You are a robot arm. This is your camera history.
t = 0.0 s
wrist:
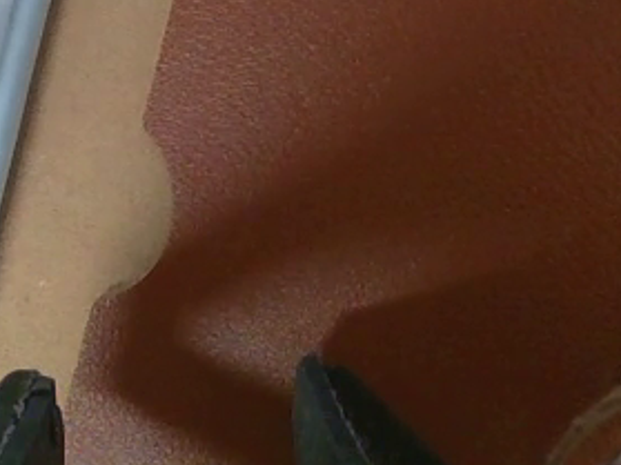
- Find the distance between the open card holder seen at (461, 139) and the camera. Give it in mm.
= 92
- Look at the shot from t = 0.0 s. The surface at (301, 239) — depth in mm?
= 98
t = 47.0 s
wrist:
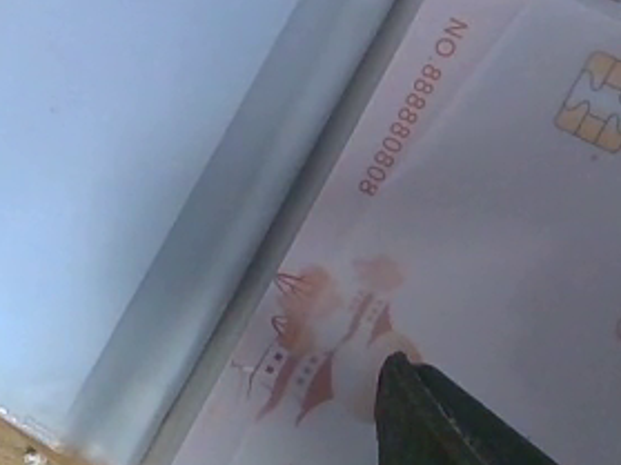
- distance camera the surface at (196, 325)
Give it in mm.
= 128
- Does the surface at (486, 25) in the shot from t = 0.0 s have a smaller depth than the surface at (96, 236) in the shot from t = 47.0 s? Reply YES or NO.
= YES
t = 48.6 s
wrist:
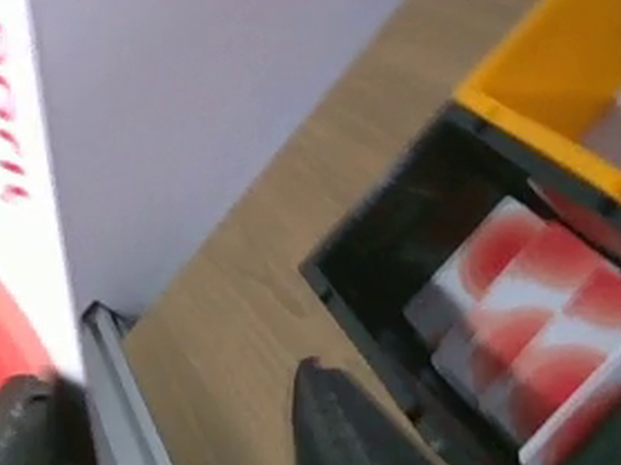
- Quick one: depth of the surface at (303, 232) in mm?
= 628
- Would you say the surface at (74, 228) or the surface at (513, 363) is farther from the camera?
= surface at (74, 228)
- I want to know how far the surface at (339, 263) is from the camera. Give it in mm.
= 479
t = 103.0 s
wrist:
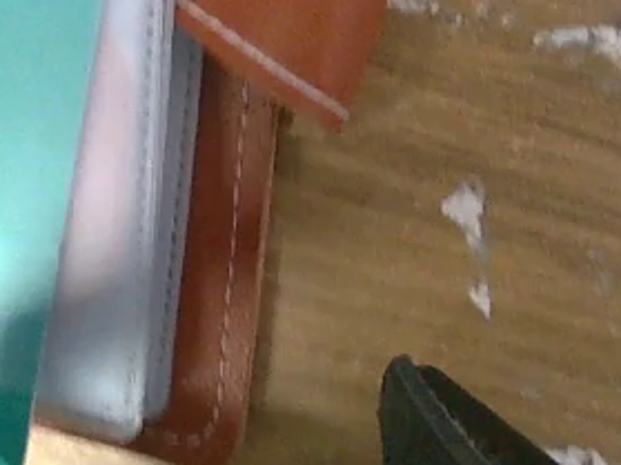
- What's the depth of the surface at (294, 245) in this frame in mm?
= 103
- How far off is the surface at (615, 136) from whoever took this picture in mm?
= 95
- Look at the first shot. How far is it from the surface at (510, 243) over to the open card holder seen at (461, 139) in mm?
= 12
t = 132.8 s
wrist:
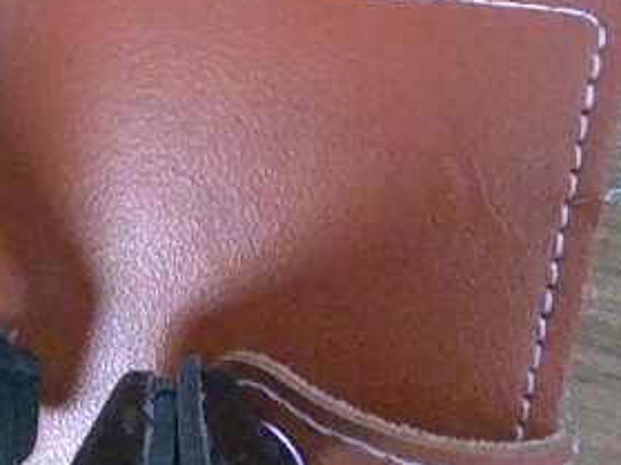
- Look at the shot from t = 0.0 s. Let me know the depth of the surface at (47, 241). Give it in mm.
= 107
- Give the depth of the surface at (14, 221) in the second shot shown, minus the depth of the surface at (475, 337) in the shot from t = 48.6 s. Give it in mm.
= -323
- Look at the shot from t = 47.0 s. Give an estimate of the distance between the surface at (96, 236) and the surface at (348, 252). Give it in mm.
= 37
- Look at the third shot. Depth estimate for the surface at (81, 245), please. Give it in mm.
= 723
